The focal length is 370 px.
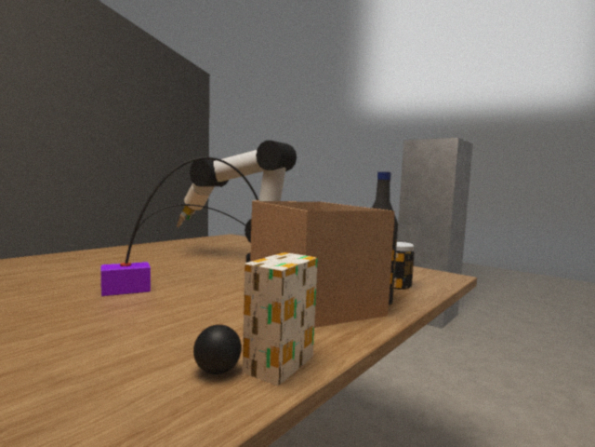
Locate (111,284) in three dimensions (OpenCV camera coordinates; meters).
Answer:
(-0.420, 0.137, 0.829)

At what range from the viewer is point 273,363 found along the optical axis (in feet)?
1.610

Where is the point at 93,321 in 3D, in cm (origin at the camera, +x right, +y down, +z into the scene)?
(-37.8, 18.2, 68.2)

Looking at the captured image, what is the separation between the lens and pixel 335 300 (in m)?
0.707

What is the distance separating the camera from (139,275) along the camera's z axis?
85.5cm

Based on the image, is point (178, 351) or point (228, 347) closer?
point (228, 347)

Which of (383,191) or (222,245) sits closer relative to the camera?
(383,191)

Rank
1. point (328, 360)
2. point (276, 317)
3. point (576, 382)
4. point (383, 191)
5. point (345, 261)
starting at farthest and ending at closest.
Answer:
point (576, 382)
point (383, 191)
point (345, 261)
point (328, 360)
point (276, 317)

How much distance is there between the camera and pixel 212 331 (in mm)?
504

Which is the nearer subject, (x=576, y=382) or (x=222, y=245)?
(x=222, y=245)

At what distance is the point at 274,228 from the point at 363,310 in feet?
0.820

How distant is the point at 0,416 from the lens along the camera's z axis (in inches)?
16.09

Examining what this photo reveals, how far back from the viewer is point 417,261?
2620 mm

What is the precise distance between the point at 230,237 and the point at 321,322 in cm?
112.4

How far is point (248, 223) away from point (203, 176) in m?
0.209

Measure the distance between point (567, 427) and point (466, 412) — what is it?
39.1cm

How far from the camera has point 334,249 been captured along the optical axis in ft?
2.272

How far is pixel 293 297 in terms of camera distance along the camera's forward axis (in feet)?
1.654

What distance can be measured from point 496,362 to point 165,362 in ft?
6.901

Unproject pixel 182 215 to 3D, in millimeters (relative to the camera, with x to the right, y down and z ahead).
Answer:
(-396, -27, 1271)

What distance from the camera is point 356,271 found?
0.722 meters

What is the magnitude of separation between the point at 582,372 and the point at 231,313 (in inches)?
86.34

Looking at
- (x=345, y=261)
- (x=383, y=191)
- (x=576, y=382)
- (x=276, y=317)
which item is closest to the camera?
(x=276, y=317)
